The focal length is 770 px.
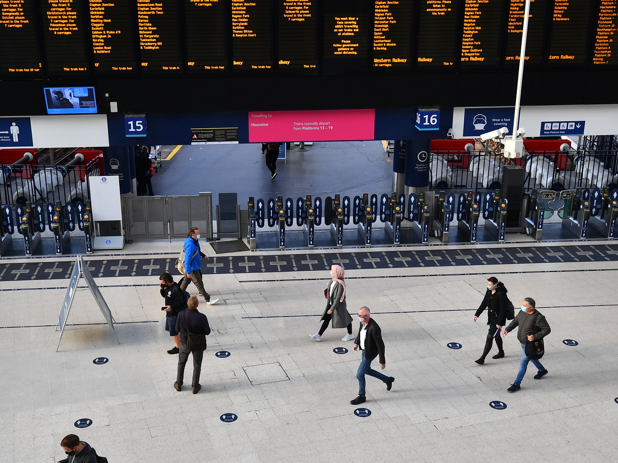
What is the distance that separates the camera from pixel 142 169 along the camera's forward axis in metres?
20.9

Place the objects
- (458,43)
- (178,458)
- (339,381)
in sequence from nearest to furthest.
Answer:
(178,458) < (339,381) < (458,43)

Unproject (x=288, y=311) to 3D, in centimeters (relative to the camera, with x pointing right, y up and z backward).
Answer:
(-37, -145, -1371)

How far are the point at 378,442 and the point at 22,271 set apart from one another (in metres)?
9.21

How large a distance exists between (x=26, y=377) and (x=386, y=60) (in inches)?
368

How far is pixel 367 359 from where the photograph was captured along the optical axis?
10.3 m

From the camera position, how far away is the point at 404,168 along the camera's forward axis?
19.0 metres

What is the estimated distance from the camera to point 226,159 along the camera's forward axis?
2629 cm

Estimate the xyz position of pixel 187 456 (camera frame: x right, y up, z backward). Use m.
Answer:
(-1.48, -2.75, -9.21)

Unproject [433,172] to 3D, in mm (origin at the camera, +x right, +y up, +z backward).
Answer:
(3709, 1768, -23234)

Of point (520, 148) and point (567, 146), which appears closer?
point (520, 148)

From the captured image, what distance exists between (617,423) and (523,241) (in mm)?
8126

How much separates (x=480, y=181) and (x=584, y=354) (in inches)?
469

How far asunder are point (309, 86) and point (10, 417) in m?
8.99

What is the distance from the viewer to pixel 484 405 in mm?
10520

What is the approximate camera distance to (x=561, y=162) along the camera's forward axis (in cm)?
2487

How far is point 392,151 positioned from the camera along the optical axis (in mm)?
22709

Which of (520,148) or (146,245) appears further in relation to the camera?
(146,245)

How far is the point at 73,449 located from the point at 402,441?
4276mm

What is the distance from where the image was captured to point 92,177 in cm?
1662

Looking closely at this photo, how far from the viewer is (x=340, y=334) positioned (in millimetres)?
12800

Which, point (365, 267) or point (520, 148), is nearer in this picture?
point (520, 148)

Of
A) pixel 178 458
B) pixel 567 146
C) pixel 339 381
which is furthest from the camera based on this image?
pixel 567 146
